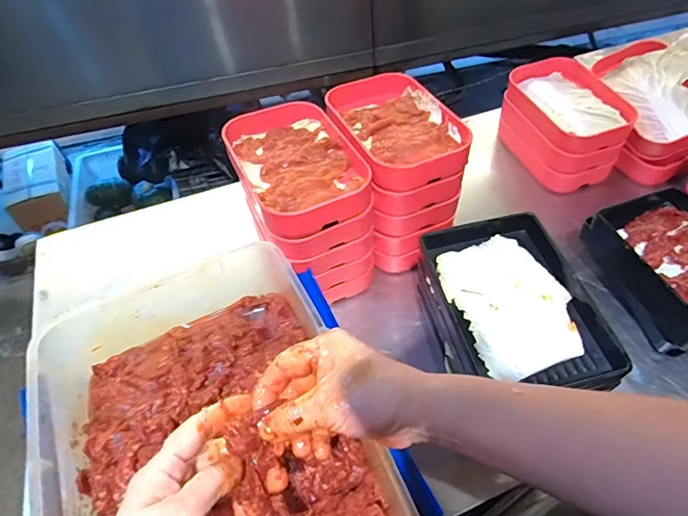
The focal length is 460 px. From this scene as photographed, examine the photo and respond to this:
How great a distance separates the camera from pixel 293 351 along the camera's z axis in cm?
32.9

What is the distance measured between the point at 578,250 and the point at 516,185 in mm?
147

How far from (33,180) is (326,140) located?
1.578 metres

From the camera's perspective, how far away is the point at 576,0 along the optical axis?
4.517 feet

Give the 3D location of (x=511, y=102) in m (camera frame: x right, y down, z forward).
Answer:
(0.257, -0.237, 0.686)

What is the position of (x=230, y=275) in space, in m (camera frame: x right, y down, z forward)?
(-0.126, 0.020, 0.529)

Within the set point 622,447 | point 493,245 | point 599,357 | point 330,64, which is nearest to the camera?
point 622,447

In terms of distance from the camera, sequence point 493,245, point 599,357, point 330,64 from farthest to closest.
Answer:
point 330,64, point 493,245, point 599,357

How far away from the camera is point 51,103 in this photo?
7.019 feet

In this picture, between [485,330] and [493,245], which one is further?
[493,245]

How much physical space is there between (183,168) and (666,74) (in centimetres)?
130.0

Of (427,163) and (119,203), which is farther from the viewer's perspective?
(119,203)

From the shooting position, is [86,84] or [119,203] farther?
[86,84]

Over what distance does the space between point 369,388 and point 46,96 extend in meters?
2.395

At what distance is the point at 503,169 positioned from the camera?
0.695 meters

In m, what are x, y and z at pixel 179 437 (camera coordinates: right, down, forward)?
(-0.103, 0.113, 0.300)

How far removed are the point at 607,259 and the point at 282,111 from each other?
0.430 metres

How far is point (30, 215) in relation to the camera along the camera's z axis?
65.08 inches

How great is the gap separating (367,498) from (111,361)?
0.311m

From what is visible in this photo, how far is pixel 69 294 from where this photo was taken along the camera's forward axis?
622 millimetres

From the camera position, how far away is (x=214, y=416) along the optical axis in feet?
1.046

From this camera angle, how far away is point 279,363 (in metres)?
0.329

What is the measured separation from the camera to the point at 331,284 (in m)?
0.571
